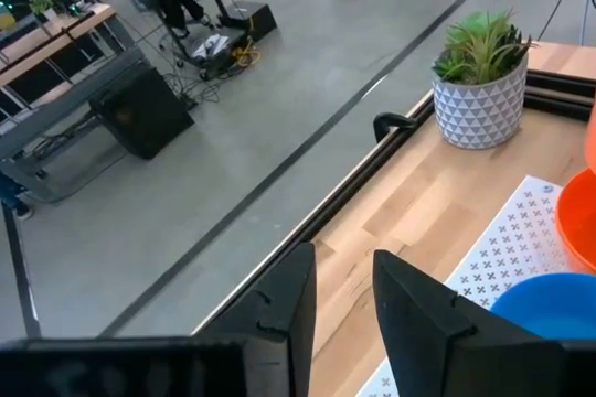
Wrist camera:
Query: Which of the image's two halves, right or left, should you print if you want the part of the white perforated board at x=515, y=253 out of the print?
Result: Left
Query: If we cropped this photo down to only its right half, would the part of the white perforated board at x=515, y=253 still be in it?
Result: Yes
